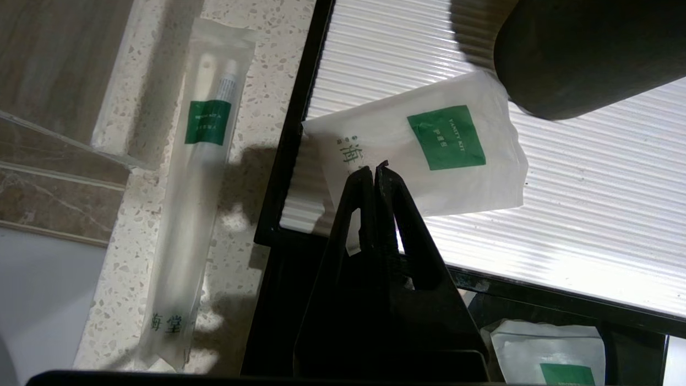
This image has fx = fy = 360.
**Find the distance between the surface at <448, 195> and the camera.
A: 31.4 centimetres
B: 15.5 centimetres**
B: 15.5 centimetres

**what is distance between the surface at <143, 107> and the surface at <448, 195>
A: 30.0 centimetres
B: 10.1 centimetres
C: 17.4 centimetres**
C: 17.4 centimetres

**How far away from the viewer does the surface at <143, 107> sit?
A: 12.0 centimetres
B: 20.2 centimetres
C: 7.2 centimetres
D: 4.3 centimetres**
B: 20.2 centimetres

**Work out how far the surface at <48, 237> is from the surface at <673, 157>.
A: 125.7 centimetres
B: 60.5 centimetres
C: 261.1 centimetres**
B: 60.5 centimetres

**Find the depth of the surface at <48, 237>.
A: 14.9 centimetres
B: 8.7 centimetres
C: 44.2 centimetres
D: 25.7 centimetres**
C: 44.2 centimetres

**Is the surface at <342, 156> more distant from the camera than 26 centimetres?
A: Yes
B: No**
B: No

